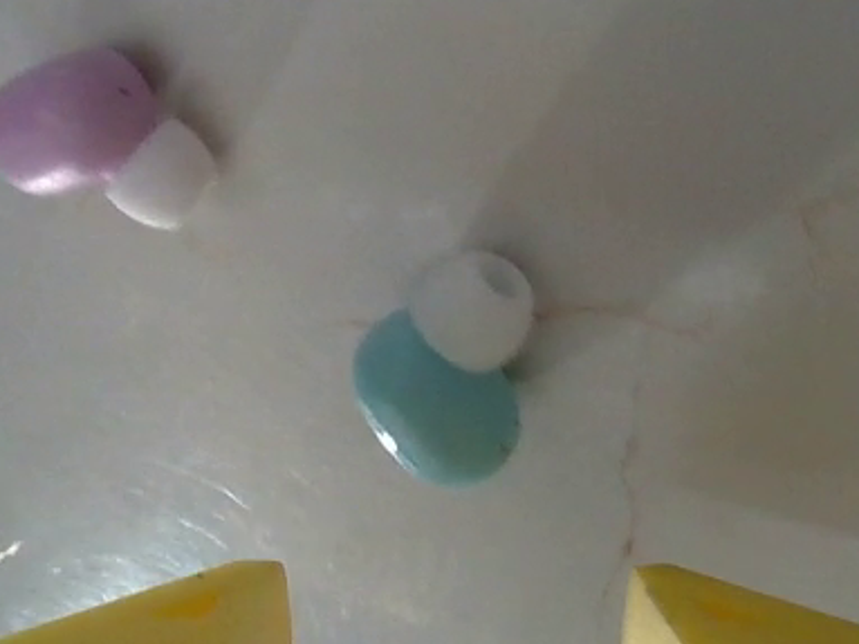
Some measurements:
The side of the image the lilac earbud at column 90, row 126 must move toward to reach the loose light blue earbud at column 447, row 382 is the right.
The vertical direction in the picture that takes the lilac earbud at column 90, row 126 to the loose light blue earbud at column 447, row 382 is down.
